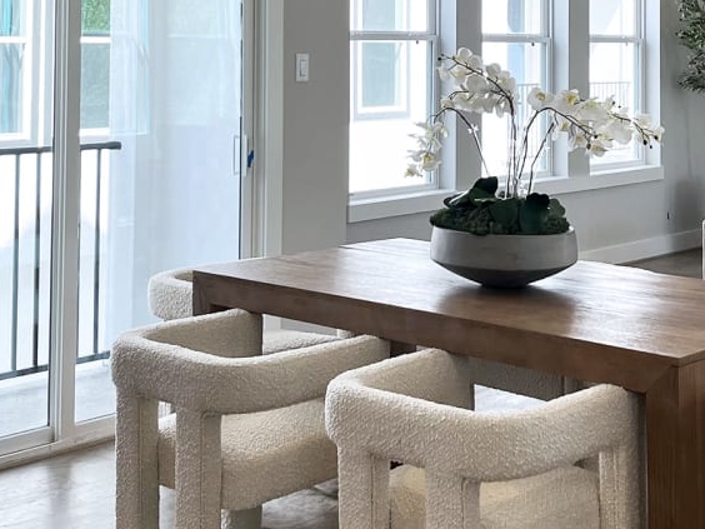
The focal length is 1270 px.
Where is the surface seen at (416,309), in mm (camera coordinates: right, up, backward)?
(141, -97, -2774)

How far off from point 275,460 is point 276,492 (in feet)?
0.22

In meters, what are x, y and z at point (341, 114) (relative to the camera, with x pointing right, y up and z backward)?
(-0.04, 0.57, -4.85)

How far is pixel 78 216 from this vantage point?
4.14 metres

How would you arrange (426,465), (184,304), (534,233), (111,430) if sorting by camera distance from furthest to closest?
(111,430), (184,304), (534,233), (426,465)

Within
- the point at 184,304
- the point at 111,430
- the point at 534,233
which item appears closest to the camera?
the point at 534,233

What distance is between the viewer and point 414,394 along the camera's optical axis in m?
2.61

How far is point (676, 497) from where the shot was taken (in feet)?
7.54

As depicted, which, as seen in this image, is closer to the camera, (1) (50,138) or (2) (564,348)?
(2) (564,348)

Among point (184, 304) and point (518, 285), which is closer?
point (518, 285)

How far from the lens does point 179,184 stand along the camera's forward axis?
14.5 feet

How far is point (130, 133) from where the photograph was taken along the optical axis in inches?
167

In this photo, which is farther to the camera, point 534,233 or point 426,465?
point 534,233

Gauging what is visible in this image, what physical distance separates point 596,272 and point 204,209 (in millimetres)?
1720

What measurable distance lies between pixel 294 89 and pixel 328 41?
0.82 ft

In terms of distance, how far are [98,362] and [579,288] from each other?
1.93 metres

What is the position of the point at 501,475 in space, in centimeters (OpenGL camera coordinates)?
(26, -36, -221)

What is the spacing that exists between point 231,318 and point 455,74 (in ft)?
2.71

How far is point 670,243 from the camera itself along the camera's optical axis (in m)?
7.82

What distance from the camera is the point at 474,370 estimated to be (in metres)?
3.06

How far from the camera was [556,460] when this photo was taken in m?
2.25

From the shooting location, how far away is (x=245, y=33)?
4.51 m

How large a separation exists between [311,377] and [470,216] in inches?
20.3
